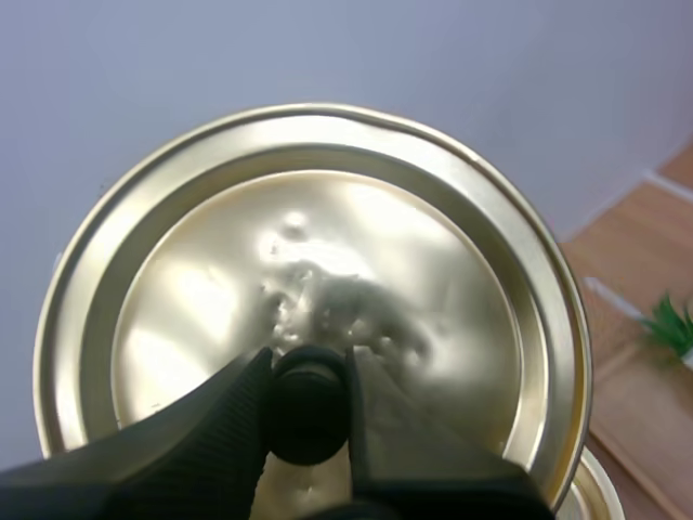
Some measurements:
**Question:** depth from camera for the surface at (444, 126)
Reply in plain English.
**Answer:** Around 31.3 centimetres.

**Question:** Say the depth of the black knob at (311, 418). Reply in plain English.
**Answer:** Maybe 10.9 centimetres.

**Question:** Out of the surface at (666, 67) and the surface at (493, 271), which is closer in? Reply in plain English.
**Answer:** The surface at (493, 271), I think.

